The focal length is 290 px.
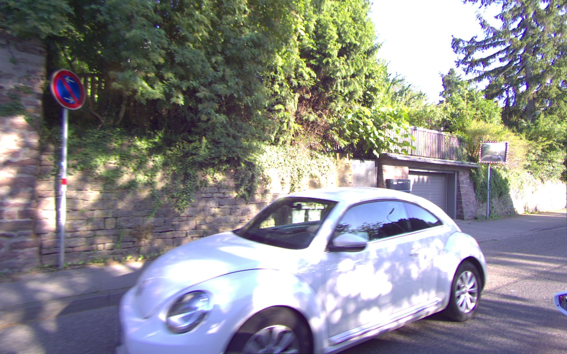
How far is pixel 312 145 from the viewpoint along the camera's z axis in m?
8.14

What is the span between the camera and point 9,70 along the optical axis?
4.45 metres

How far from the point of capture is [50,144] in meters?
4.88

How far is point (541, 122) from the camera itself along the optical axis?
57.2 ft

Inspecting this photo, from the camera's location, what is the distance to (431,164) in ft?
37.7

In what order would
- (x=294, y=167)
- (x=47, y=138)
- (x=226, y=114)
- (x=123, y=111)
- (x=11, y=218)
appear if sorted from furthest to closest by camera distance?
1. (x=294, y=167)
2. (x=226, y=114)
3. (x=123, y=111)
4. (x=47, y=138)
5. (x=11, y=218)

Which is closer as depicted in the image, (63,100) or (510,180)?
(63,100)

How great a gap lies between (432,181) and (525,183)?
8.96 metres

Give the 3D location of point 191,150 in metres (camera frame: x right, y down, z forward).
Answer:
(-1.89, -0.56, 5.84)

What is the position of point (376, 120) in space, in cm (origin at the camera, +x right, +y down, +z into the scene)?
(273, -169, 877)

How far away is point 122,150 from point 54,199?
4.25 feet

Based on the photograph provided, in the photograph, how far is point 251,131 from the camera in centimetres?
649

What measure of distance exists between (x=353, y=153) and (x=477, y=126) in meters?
6.71

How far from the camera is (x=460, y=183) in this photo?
41.8 feet

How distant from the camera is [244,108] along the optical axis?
252 inches

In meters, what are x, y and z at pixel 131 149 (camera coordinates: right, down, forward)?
(-2.96, -0.55, 5.59)

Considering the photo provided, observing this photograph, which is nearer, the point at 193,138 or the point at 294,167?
the point at 193,138

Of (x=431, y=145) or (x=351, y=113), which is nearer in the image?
(x=351, y=113)

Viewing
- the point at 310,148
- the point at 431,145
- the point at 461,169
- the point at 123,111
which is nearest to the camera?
the point at 123,111

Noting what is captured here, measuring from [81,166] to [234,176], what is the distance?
2862 millimetres

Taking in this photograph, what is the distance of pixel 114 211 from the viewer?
205 inches

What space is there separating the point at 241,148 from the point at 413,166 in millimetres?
7452

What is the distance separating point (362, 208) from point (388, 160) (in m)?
7.84
